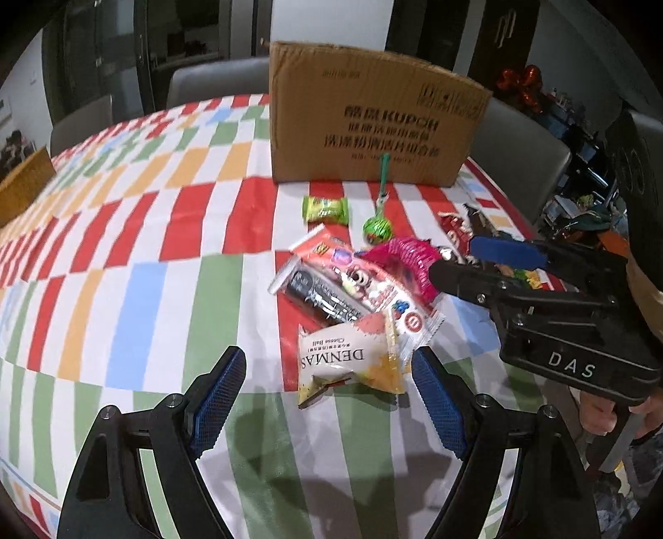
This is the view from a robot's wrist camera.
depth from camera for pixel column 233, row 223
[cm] Approx. 21.8 cm
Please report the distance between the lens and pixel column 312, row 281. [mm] Approx. 169 mm
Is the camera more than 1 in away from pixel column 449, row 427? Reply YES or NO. YES
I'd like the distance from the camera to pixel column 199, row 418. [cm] Approx. 6.6 cm
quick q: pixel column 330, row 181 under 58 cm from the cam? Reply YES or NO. YES
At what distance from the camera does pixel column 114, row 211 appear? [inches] Approx. 8.6 in
